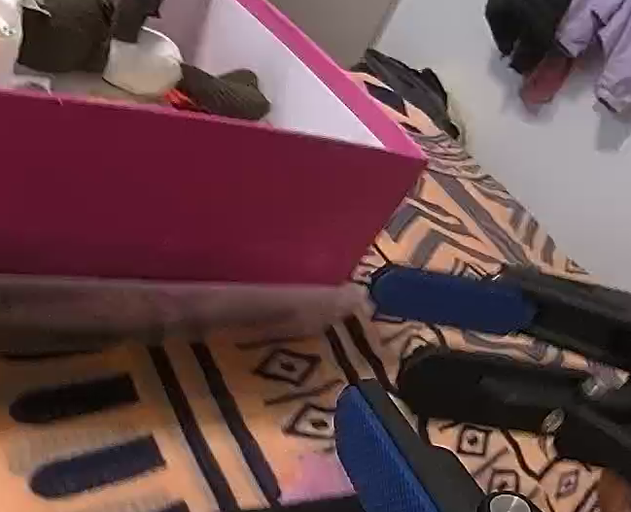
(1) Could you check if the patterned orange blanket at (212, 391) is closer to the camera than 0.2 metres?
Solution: no
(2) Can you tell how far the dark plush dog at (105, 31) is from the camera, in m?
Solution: approx. 0.299 metres
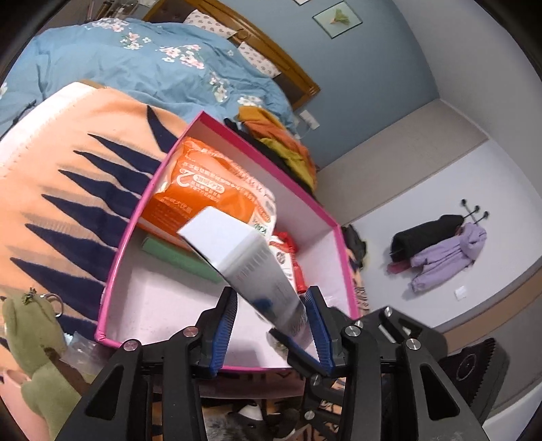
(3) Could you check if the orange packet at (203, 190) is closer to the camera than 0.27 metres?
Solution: yes
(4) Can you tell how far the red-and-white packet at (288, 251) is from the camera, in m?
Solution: approx. 0.337 metres
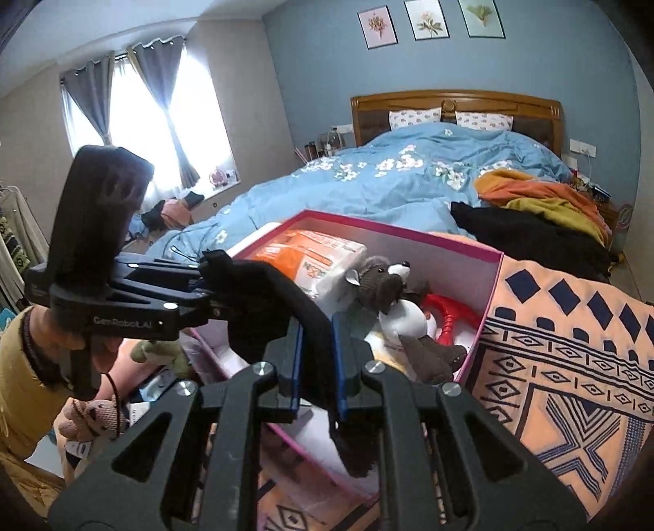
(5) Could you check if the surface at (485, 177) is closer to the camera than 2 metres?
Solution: yes
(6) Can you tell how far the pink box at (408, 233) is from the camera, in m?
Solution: approx. 0.274 metres
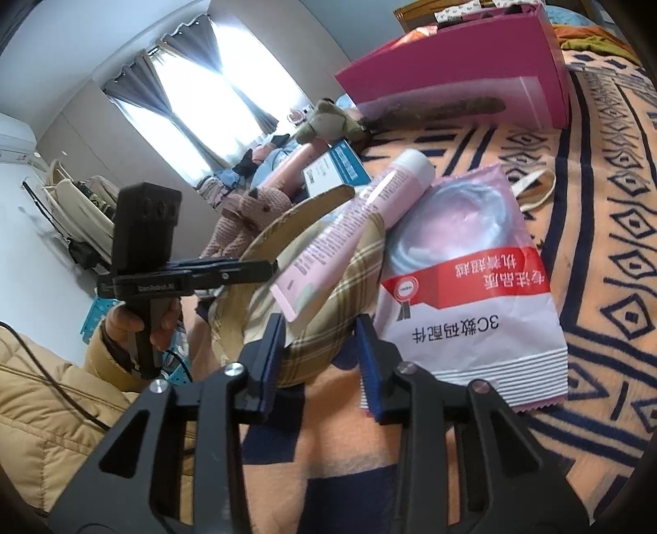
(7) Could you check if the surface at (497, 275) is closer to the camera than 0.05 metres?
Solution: no
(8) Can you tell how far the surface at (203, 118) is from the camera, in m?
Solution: approx. 2.013 metres
